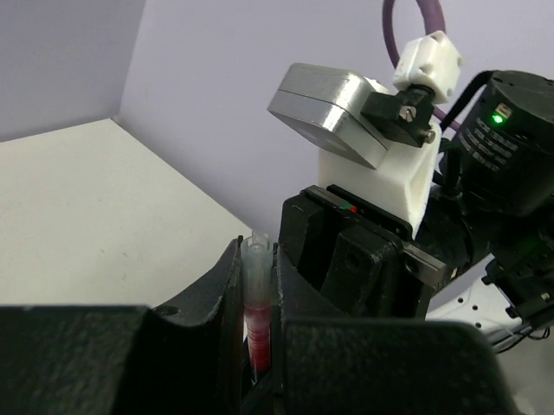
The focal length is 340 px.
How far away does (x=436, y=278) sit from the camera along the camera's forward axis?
13.0 centimetres

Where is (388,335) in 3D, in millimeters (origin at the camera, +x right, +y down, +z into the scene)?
(11, 12, 32)

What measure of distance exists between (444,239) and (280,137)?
574mm

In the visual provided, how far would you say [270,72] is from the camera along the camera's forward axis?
0.674 meters

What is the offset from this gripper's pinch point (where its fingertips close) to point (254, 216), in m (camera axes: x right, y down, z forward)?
(-0.045, -0.001, 0.683)

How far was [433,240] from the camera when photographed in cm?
17.5

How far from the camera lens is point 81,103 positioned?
0.741 meters

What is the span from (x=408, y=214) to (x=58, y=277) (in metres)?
0.538

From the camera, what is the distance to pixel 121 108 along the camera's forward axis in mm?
859

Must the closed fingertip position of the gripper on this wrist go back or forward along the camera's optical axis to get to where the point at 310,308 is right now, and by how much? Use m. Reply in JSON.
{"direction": "back", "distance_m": 0.071}

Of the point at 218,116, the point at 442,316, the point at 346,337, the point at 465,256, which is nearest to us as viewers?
the point at 346,337

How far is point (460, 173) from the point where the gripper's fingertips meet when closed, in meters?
0.114

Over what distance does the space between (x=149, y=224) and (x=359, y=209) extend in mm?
580

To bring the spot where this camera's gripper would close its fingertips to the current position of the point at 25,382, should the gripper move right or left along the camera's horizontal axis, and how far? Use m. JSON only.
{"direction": "left", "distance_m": 0.016}

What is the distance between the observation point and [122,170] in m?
0.727

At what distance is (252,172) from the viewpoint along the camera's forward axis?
785mm

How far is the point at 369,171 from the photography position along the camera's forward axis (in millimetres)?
144

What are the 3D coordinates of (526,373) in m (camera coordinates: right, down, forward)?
(0.573, 0.373, 0.765)

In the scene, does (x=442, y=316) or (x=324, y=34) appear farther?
(x=324, y=34)

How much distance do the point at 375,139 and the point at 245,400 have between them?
99mm

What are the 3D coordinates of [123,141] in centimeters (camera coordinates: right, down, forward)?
(-36.0, -16.2, 79.6)

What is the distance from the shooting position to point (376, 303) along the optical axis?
5.50 inches

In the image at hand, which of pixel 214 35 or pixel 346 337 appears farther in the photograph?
pixel 214 35

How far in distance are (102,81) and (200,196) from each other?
1.104ft

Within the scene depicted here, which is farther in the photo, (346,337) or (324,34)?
(324,34)

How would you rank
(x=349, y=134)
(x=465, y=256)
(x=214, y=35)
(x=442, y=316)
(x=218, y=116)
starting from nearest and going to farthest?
1. (x=349, y=134)
2. (x=465, y=256)
3. (x=442, y=316)
4. (x=214, y=35)
5. (x=218, y=116)

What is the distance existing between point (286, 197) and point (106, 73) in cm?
48.9
